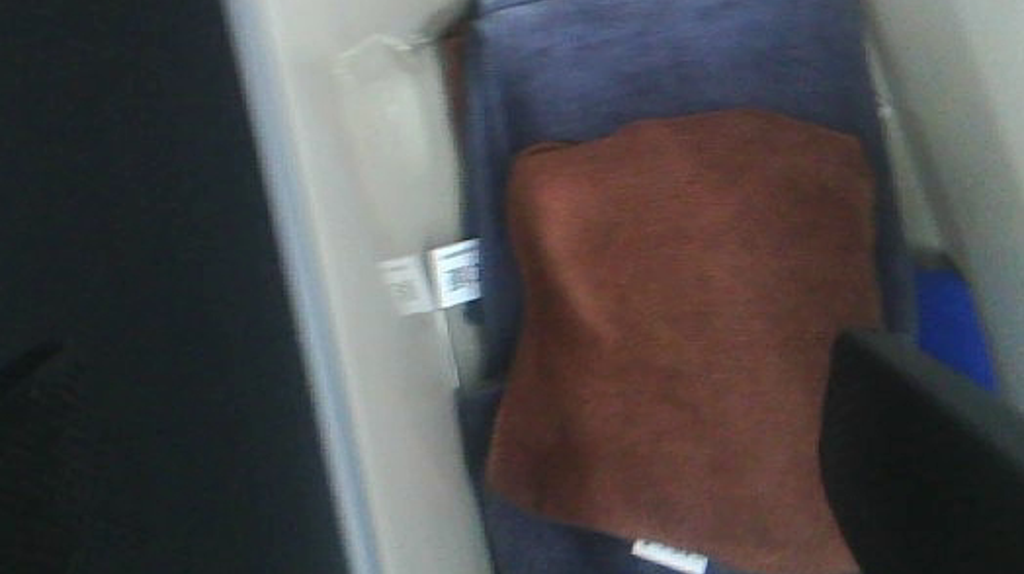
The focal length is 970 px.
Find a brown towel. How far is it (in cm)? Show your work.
Position in the image: (694, 250)
Opposite edges: (671, 542), (705, 114)
Size in pixels = sqrt((705 - 671)^2 + (542 - 114)^2) = 429 px
Physical size: about 14.8 cm
Distance from the camera = focal length * physical size / size in pixels = 970 * 14.8 / 429 = 33.5 cm
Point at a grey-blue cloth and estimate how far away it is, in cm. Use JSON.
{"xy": [651, 45], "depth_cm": 42.0}
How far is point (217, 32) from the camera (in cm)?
46.4
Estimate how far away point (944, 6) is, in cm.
37.1
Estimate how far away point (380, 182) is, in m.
0.440
